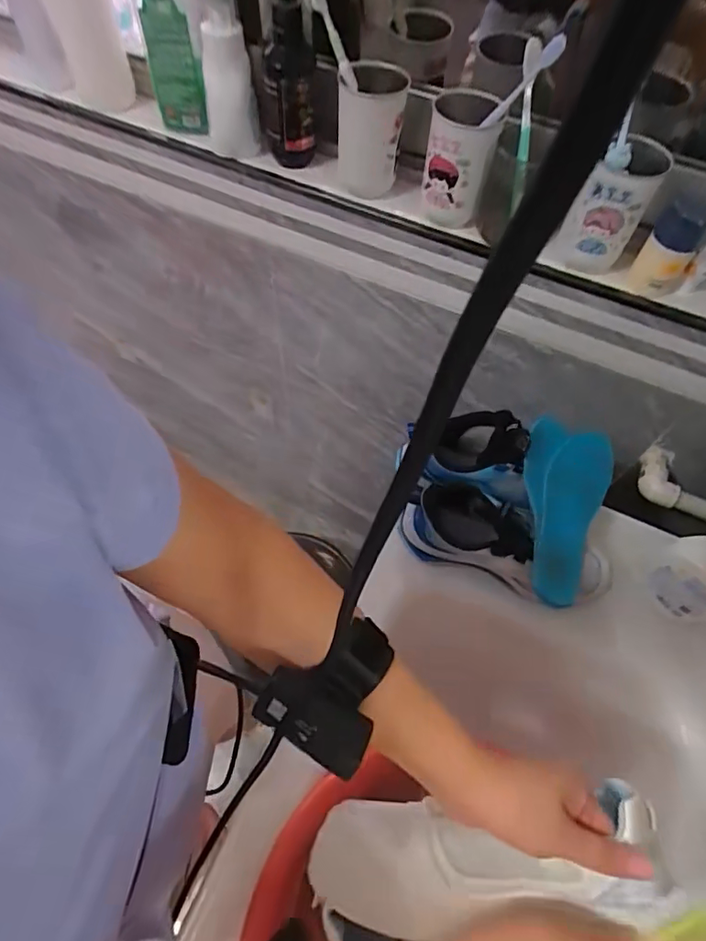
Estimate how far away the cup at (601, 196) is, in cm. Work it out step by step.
Opposite edges: (653, 140), (573, 270)
True size ≈ 16.3 cm
Apparent size = √((653 - 573)² + (270 - 140)²) = 153 px
Focal length ≈ 520 px
Distance from the camera = focal length × true size / apparent size = 520 × 16.3 / 153 = 55.4 cm
